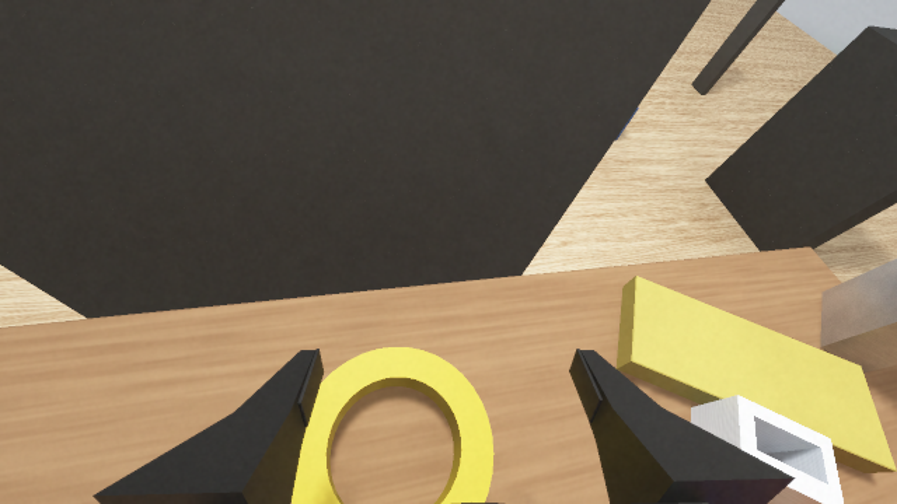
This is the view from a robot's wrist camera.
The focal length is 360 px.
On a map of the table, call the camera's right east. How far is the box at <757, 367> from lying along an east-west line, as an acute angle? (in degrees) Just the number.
20
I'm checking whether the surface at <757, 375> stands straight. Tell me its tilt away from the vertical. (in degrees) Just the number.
90
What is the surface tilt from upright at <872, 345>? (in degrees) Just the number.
0
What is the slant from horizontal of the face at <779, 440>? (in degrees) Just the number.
90
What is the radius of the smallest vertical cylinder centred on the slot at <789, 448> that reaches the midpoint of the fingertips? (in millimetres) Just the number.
231
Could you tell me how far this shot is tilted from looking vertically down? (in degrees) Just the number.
35
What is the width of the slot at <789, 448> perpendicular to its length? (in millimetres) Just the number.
22
